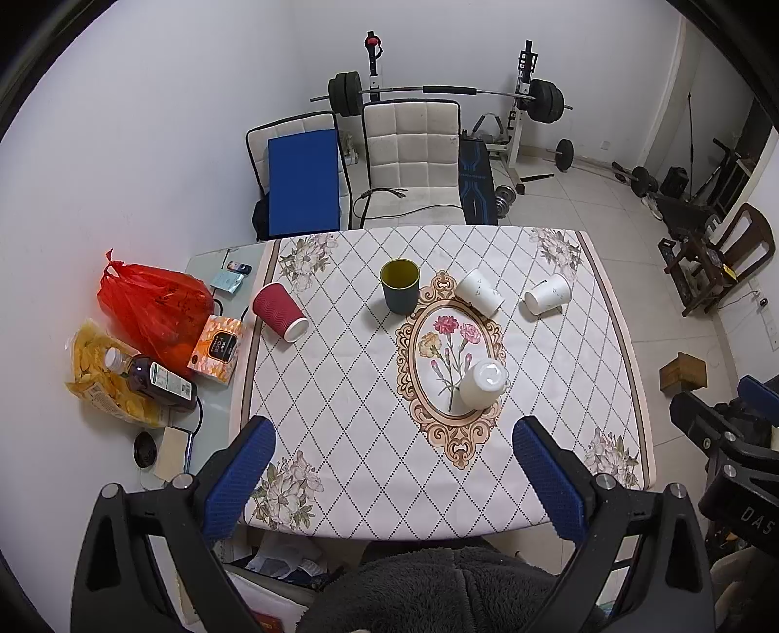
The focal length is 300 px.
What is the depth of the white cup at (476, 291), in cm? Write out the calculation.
Real span ≈ 9.0 cm
Endpoints: (463, 278), (496, 311)
Span in the image = √((496 - 463)² + (311 - 278)²) = 47 px
Depth = focal length · real span / span in the image = 300 · 9.0 / 47 = 57.4 cm
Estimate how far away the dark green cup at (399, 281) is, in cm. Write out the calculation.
Real span ≈ 10.5 cm
Endpoints: (399, 259), (399, 313)
Span in the image = 313 - 259 = 54 px
Depth = focal length · real span / span in the image = 300 · 10.5 / 54 = 58.3 cm
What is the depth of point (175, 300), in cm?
52.0
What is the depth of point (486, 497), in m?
0.43
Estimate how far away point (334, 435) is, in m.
0.50
